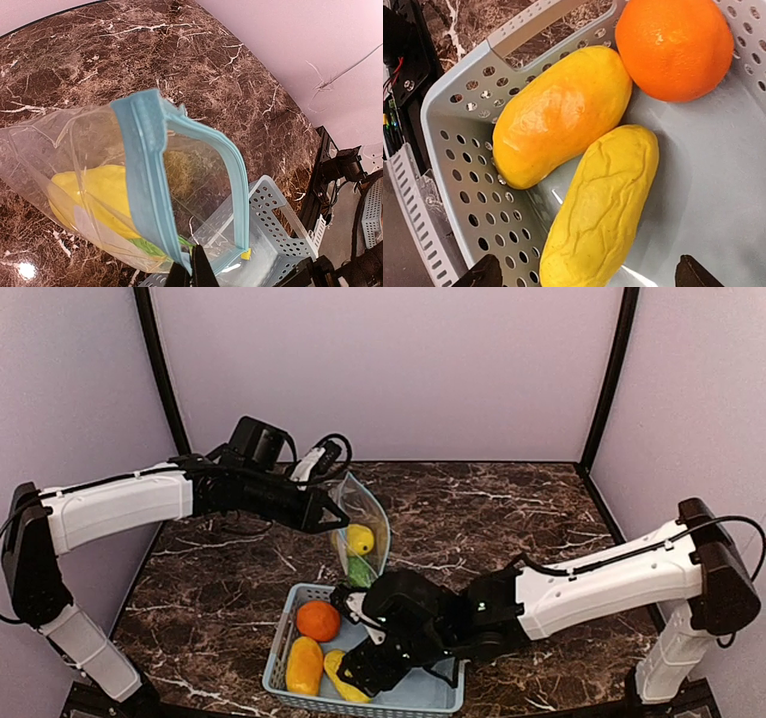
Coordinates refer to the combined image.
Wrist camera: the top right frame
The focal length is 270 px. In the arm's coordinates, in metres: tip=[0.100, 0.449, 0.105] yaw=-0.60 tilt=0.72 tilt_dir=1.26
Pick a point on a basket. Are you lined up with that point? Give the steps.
Basket: pixel (548, 11)
Spot straight below the gripper: (610, 250)
Offset right in the image ~ -0.026 m
Offset up in the image ~ 0.130 m
Image right, in the arm's axes = (cos(yaw), sin(yaw)) = (cos(-0.60), sin(-0.60)) = (0.825, -0.565)
Image up, in the arm's axes = (-sin(yaw), cos(yaw)) = (0.565, 0.825)
Move = offset right * image right + offset up * image up = -0.026 * (0.825, -0.565) + 0.130 * (0.565, 0.825) = (0.052, 0.122) m
New position = tip + move = (0.100, 0.449) + (0.052, 0.122) = (0.152, 0.571) m
Length of the move = sqrt(0.052**2 + 0.122**2) = 0.133 m
Lined up (within 0.02 m)? 0.133 >= 0.02, so no
